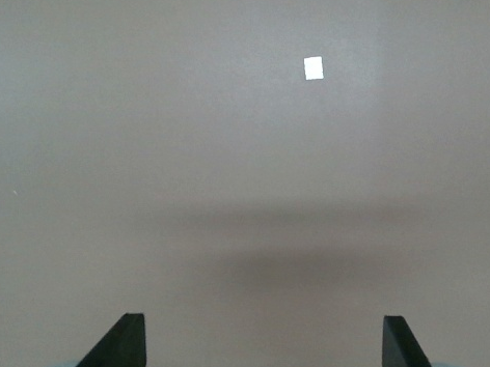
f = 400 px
> Is the small white tag at column 311, row 63 to your left, gripper-wise?
no
> remaining end effector advance to the small white tag at column 311, row 63, in inches? Round it. Digits only.
16
